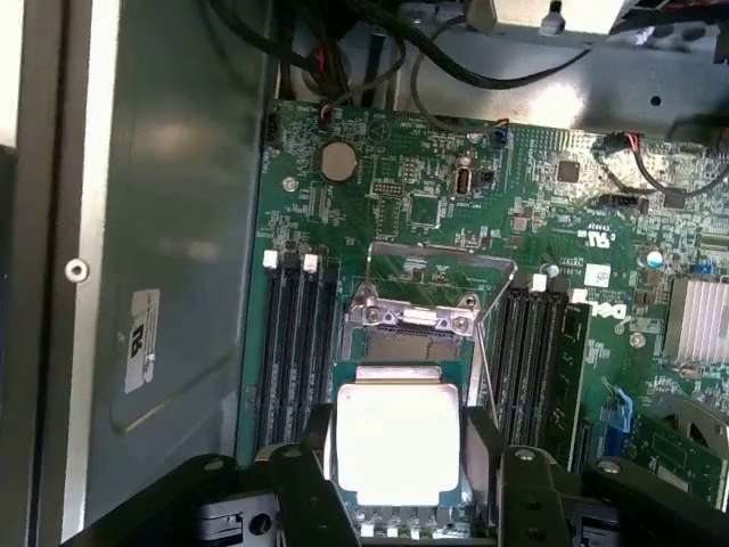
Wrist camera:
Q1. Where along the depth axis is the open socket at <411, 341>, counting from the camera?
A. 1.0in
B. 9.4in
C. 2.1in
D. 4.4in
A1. B

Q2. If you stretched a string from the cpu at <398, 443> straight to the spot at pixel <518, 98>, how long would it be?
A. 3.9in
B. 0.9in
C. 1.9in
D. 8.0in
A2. D

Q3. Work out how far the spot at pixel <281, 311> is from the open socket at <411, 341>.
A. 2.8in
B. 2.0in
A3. A

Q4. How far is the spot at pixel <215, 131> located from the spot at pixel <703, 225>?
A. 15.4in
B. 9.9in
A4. B

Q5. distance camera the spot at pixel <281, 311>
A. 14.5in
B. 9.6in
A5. B

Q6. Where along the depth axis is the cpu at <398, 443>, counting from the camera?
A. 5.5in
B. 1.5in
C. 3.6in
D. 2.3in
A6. A

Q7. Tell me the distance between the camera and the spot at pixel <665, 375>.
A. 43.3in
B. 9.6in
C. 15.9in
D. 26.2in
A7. B

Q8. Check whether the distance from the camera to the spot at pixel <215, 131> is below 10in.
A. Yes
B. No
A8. A

